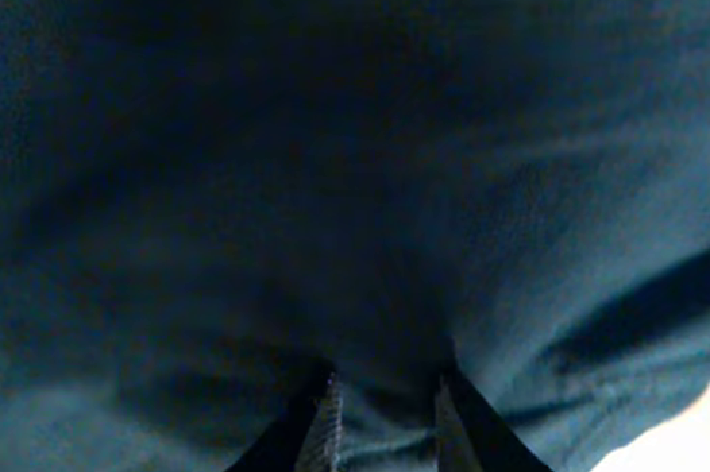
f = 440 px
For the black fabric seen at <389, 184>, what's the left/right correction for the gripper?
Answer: Right: 0.3 cm
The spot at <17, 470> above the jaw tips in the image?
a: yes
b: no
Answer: b
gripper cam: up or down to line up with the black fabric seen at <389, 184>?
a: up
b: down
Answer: a
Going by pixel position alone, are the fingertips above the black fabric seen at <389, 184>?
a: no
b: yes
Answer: a
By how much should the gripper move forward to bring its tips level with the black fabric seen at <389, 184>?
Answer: 0.8 cm
